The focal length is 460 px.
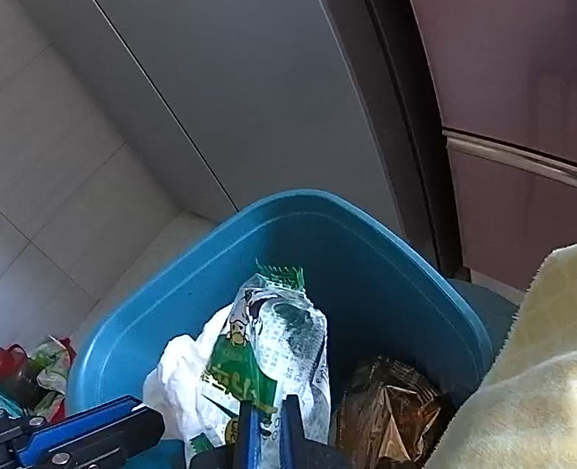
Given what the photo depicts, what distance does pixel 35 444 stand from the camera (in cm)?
14.4

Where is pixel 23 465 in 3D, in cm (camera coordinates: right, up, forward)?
(-10.5, -8.8, 13.9)

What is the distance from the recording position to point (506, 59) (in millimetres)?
457

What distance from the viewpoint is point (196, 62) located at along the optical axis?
70.9cm

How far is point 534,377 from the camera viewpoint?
105 mm

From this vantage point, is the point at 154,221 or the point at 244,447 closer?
the point at 244,447

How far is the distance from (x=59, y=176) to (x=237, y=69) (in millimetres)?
764

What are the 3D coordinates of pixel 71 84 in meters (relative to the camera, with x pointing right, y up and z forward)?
(-0.589, 0.436, 1.112)

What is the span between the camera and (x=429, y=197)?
2.351ft

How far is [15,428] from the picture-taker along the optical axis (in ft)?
0.489

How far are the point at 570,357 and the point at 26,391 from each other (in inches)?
52.56

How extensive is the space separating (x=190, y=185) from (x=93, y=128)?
346 mm

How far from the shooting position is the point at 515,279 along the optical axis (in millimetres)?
732

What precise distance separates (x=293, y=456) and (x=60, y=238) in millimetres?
1316

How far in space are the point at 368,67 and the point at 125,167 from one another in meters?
0.954

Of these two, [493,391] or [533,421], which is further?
[493,391]

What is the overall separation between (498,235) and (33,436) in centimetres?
70.1

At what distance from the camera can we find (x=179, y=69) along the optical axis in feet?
2.488

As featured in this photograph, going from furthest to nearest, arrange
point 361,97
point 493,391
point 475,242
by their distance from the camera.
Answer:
point 475,242, point 361,97, point 493,391

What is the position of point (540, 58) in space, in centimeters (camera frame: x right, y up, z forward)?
(27.7, 20.4, 42.1)

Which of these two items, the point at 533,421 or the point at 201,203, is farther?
the point at 201,203

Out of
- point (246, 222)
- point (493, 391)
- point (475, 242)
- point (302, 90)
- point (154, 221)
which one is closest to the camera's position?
point (493, 391)

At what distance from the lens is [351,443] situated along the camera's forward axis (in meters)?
0.246
